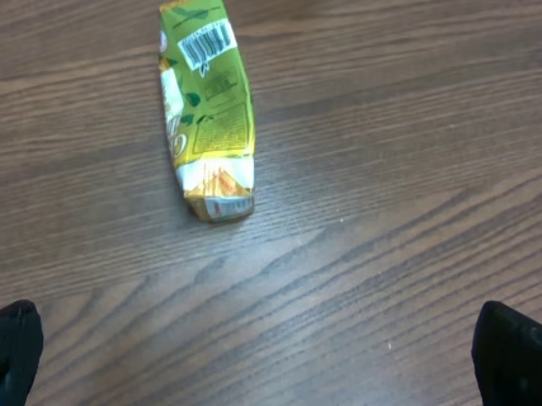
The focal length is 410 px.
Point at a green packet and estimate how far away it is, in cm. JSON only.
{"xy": [204, 83], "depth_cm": 23.9}
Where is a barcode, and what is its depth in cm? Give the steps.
Position in the image: (211, 39)
Edges: (185, 56), (231, 30)
Apparent span = sqrt((231 - 185)^2 + (56 - 30)^2) = 53 px
Actual span: about 3.1 cm
Depth = focal length * actual span / apparent span = 410 * 3.1 / 53 = 24.0 cm
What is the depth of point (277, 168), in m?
0.28
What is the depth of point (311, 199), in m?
0.28
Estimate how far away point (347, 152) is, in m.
0.29
